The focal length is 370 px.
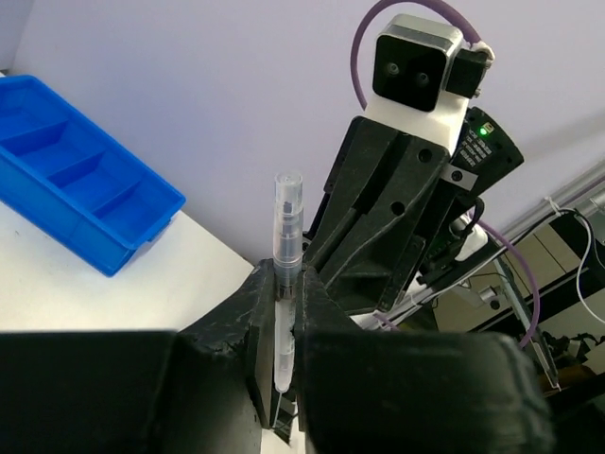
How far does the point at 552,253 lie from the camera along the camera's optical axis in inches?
112.75

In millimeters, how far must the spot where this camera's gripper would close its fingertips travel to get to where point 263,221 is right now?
723

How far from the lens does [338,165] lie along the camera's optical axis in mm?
221

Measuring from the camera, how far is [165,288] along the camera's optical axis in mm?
657

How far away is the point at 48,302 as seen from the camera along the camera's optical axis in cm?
50.5

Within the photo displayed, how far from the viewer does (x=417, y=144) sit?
20.0cm

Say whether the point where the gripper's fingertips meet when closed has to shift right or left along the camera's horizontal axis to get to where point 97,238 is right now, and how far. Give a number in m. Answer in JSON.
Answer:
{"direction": "left", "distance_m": 0.302}

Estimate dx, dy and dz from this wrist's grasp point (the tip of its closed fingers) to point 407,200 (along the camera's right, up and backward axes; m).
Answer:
(0.061, 0.032, -0.045)

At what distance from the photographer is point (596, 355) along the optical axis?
266.8cm

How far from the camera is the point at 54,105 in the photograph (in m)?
0.662

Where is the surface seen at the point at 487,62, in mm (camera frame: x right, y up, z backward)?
(99, 90, -198)

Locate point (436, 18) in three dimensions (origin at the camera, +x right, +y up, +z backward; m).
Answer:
(0.226, 0.357, -0.621)

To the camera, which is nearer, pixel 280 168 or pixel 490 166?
pixel 490 166

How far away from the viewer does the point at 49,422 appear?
0.030m

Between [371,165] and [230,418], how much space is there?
0.547 feet

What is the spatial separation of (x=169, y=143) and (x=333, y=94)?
365mm

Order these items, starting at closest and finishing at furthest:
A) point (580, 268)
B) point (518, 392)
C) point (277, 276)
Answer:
1. point (518, 392)
2. point (277, 276)
3. point (580, 268)

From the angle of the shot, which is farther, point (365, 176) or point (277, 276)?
point (365, 176)

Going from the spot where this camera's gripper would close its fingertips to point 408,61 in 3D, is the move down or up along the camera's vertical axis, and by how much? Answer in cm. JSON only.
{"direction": "up", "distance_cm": 10.9}

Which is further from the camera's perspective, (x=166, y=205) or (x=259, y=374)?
(x=166, y=205)

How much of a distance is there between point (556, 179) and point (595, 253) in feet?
0.514

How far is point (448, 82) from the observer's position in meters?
0.206

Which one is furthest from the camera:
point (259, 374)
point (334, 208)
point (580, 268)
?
point (580, 268)

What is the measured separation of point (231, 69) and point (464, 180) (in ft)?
2.055

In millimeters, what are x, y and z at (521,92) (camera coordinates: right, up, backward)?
(392, 247, -659)

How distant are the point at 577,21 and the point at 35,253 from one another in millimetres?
920

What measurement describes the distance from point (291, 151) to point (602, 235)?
2.062ft
